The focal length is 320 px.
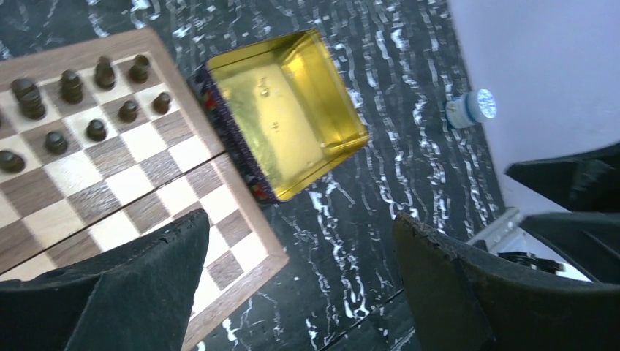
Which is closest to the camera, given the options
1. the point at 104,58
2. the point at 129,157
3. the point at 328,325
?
the point at 104,58

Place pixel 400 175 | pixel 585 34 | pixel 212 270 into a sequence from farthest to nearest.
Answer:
1. pixel 585 34
2. pixel 400 175
3. pixel 212 270

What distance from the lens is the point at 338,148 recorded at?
0.448 m

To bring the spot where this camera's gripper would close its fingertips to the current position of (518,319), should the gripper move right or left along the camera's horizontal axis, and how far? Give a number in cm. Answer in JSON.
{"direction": "right", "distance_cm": 4.4}

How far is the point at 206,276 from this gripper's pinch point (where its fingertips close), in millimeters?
201

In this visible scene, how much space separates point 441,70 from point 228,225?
22.72 inches

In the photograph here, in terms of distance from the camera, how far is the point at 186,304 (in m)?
0.119

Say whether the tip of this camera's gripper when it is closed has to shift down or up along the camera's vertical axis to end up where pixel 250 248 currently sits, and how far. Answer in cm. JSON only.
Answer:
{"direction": "down", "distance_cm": 5.8}

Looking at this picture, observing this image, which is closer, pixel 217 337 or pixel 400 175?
pixel 217 337

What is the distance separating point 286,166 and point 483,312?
34.1 centimetres

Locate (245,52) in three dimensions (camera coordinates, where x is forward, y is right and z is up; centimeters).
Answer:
(36.6, -6.9, 14.6)

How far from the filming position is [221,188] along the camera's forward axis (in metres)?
0.330

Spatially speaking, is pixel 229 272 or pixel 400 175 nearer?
pixel 229 272

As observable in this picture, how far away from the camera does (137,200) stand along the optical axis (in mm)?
284

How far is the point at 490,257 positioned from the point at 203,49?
371mm

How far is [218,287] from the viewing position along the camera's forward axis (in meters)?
0.314

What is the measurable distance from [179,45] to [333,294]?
0.360 meters

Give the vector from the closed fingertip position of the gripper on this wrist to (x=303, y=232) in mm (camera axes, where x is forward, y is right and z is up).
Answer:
(261, 2, -53)

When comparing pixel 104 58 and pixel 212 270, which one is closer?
pixel 104 58

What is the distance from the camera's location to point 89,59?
0.279 metres

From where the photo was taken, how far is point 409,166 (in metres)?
0.555

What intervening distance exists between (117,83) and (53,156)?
83mm

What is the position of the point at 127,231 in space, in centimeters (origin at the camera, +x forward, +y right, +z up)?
(27.5, -15.5, -4.6)

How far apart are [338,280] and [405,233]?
325mm

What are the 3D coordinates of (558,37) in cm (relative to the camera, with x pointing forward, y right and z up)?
(61.3, 49.8, 27.6)

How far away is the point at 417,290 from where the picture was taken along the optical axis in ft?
0.376

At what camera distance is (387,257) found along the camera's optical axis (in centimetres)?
49.3
